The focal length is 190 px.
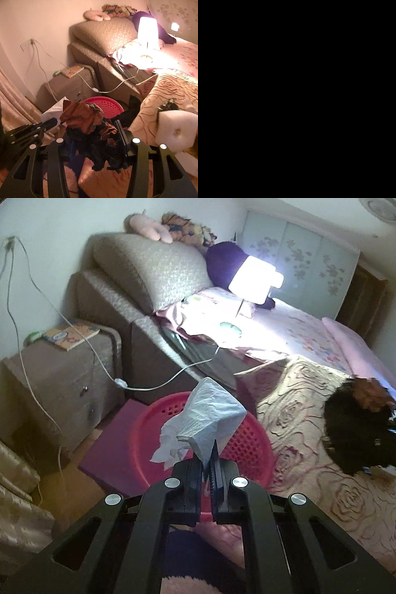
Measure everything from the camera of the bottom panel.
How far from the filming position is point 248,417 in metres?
0.308

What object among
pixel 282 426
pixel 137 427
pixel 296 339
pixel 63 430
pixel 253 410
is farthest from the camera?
pixel 296 339

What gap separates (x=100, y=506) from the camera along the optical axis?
5.8 centimetres

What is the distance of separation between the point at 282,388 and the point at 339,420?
278mm

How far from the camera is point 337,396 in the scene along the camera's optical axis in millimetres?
110

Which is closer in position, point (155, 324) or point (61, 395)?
point (61, 395)

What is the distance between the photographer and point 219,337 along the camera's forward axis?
768mm

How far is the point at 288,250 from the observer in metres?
2.347

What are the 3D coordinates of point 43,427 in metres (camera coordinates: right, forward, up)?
(-0.569, 0.512, -0.108)

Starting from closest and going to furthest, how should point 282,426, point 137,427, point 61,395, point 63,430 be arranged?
point 137,427, point 282,426, point 61,395, point 63,430

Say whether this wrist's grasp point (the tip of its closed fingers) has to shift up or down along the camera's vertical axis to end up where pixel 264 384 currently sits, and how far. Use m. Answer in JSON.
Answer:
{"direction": "up", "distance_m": 0.066}

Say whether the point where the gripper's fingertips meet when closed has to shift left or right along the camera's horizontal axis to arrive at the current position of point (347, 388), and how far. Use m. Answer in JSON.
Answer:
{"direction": "right", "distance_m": 0.102}

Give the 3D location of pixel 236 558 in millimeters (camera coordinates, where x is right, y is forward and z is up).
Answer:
(43, 156, -189)

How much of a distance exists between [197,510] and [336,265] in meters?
4.020

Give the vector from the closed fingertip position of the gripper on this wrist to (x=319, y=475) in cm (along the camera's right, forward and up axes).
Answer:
(13.8, 4.1, -5.3)

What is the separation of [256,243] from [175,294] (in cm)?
304.8

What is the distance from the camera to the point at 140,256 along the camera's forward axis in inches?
26.20

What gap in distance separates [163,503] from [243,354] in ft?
2.339

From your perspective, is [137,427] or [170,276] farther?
[170,276]

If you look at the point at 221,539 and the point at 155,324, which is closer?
the point at 221,539

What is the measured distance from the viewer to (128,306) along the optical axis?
0.726 metres

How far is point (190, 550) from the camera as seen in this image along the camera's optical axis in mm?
197

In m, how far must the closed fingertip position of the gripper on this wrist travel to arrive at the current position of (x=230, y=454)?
0.244

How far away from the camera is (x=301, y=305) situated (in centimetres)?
284.1

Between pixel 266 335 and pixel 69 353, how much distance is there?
875mm

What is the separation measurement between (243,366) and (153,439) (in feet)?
1.765

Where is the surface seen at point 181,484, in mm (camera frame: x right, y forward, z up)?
(-7, 76, -39)
